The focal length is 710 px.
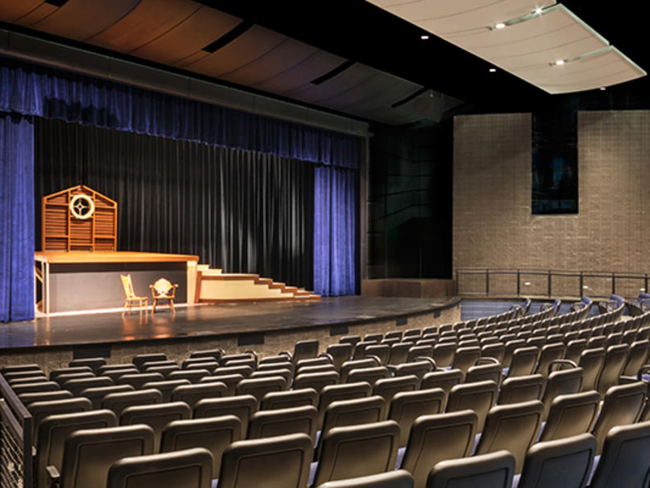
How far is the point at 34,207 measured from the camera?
549 inches

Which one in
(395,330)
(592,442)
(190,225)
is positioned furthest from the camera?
(190,225)

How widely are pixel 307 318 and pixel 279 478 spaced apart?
9.76m

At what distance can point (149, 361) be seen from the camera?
22.3ft

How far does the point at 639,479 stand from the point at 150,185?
50.5 feet

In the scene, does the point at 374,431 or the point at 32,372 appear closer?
the point at 374,431

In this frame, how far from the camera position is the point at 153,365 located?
21.2 feet

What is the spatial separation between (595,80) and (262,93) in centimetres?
725

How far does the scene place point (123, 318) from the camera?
12.4 metres

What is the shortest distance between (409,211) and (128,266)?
8.87 m

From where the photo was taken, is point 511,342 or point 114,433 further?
point 511,342

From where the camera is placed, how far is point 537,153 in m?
19.4

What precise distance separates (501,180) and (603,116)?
3.17 meters

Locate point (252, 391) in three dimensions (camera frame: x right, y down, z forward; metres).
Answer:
(-0.46, 0.94, 4.60)

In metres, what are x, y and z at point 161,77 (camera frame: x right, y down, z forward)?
(-3.18, -3.25, 14.20)

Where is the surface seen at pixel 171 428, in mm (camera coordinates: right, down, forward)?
(-629, 758, 2987)

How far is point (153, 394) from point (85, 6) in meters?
8.85

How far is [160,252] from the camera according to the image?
56.1 ft

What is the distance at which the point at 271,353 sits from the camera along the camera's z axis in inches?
406

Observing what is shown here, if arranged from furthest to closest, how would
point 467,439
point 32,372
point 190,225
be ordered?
point 190,225
point 32,372
point 467,439

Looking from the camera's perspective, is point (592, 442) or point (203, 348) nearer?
point (592, 442)

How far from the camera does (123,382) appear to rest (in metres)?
5.17

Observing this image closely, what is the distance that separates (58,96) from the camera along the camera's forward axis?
12901 mm
